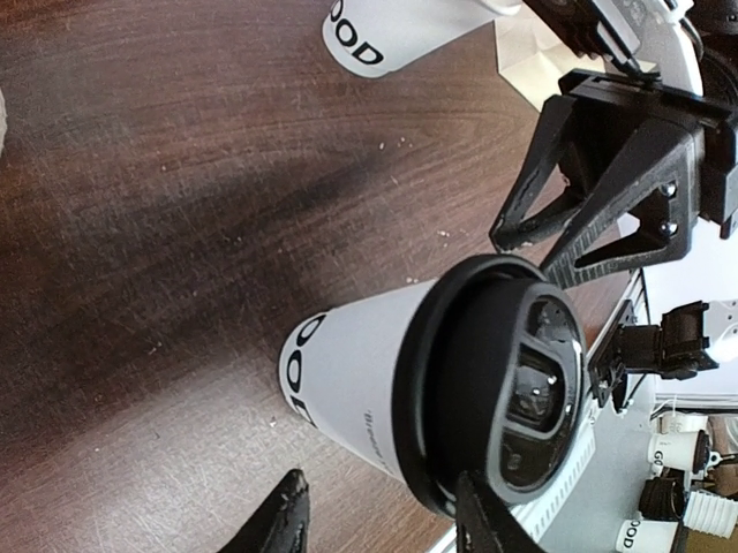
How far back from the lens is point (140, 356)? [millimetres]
149 mm.
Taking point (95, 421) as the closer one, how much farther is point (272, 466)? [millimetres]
49 mm.
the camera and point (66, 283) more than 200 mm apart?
No.
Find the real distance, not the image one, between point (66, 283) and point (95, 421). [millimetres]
61 mm.
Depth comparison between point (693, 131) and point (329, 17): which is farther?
Point (329, 17).
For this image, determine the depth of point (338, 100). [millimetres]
227 mm.
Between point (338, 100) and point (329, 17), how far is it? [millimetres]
62 mm.
